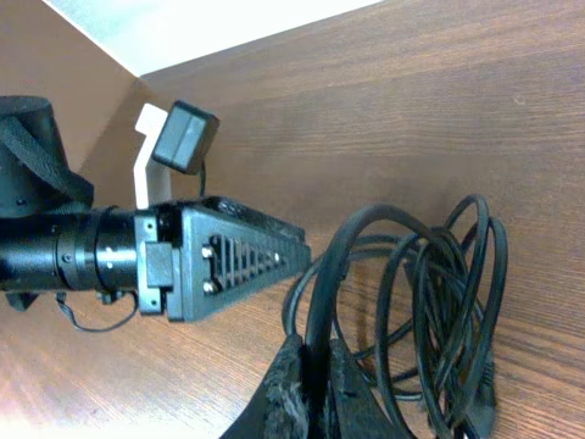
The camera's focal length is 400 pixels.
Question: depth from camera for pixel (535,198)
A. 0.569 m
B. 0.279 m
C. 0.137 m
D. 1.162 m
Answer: B

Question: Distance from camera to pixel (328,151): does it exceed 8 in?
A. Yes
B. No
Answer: A

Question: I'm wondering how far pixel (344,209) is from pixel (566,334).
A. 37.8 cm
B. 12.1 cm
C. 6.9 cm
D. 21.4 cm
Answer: D

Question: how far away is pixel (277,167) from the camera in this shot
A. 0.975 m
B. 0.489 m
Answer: B

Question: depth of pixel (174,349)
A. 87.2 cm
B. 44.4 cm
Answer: B

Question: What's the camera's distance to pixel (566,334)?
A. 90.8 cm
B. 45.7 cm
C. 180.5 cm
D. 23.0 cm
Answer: D

